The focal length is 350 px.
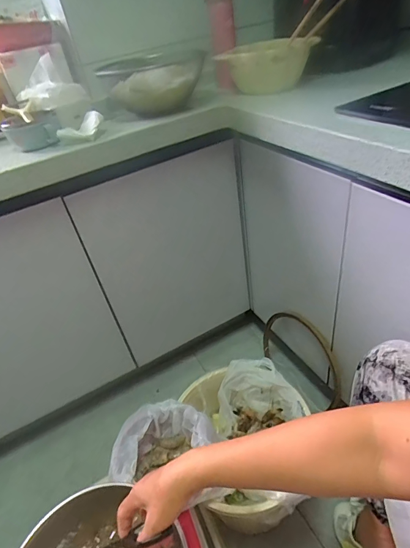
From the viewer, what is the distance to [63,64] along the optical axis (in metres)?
0.86

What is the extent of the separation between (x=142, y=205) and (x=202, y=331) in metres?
0.52

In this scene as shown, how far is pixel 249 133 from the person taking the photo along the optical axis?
71.2 cm

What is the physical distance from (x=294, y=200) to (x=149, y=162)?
0.34 meters

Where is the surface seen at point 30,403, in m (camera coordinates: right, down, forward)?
(-0.508, 0.376, 1.014)

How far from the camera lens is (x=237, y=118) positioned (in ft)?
2.33

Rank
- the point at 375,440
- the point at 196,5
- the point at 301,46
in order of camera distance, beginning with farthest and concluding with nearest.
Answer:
the point at 196,5, the point at 301,46, the point at 375,440

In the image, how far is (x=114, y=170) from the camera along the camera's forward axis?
78.0 cm

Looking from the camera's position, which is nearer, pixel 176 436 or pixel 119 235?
pixel 176 436

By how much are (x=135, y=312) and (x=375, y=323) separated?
0.72m

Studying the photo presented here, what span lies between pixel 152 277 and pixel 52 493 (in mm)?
641

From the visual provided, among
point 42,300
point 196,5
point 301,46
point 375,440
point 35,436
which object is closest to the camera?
point 375,440

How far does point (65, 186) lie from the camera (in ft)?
2.43

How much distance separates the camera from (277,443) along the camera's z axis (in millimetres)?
356

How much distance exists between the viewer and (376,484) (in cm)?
31.2

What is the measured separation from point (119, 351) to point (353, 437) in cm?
86.8

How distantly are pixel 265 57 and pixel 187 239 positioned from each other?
518 millimetres

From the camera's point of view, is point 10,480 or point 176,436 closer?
point 176,436

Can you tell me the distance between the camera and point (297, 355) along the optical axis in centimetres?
108.9

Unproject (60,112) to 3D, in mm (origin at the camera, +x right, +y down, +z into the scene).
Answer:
(-301, -336, 724)

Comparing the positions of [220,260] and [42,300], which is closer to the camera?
[42,300]

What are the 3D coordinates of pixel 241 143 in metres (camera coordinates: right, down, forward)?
(0.083, -0.297, 0.794)

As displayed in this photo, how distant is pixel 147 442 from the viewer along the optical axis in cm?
69.2
